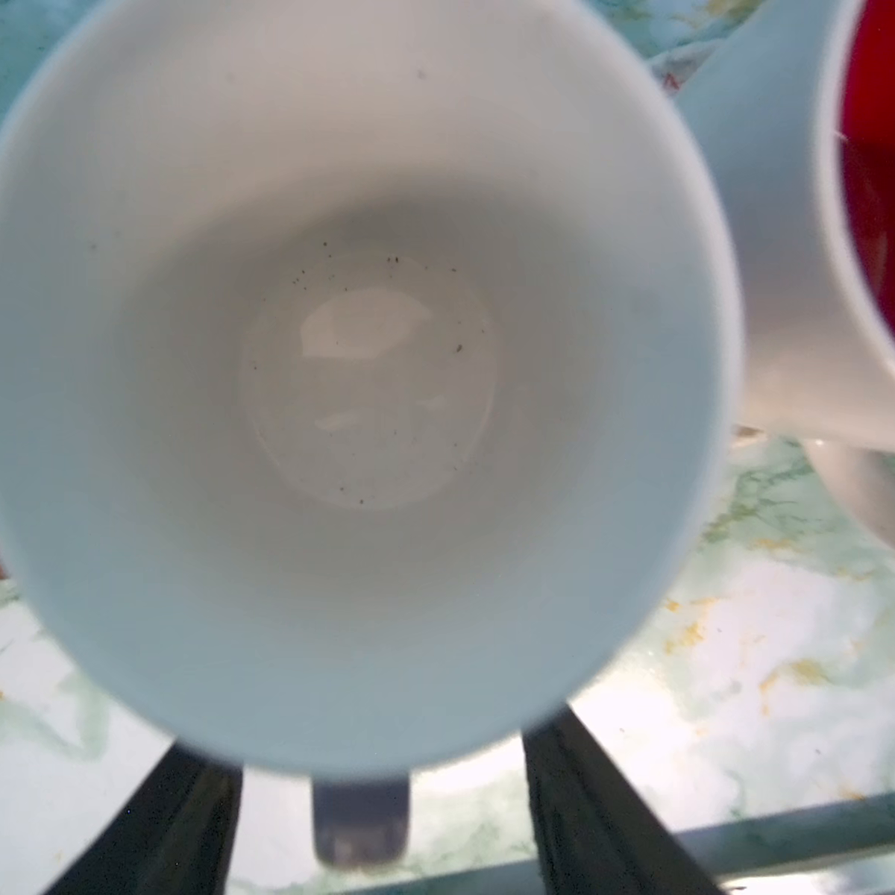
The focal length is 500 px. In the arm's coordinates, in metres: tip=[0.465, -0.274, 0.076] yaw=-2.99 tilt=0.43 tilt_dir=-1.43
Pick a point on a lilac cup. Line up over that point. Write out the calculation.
Lilac cup: at (344, 371)
Spot straight below the gripper: (377, 705)
Error right in the picture ≈ -0.008 m
Error up in the picture ≈ 0.061 m
Picture right, in the arm's axes = (cos(yaw), sin(yaw)) = (cos(-2.99), sin(-2.99)) = (-0.989, -0.151)
Picture up, in the arm's axes = (-sin(yaw), cos(yaw)) = (0.151, -0.989)
Move = error right * picture right + error up * picture up = -0.008 * (-0.989, -0.151) + 0.061 * (0.151, -0.989) = (0.017, -0.059) m
New position = tip + move = (0.465, -0.274) + (0.017, -0.059) = (0.482, -0.333) m
Distance to move = sqrt(0.017^2 + (-0.059)^2) = 0.061 m
Lined up to begin with (within 0.02 m)? 0.061 >= 0.02, so no
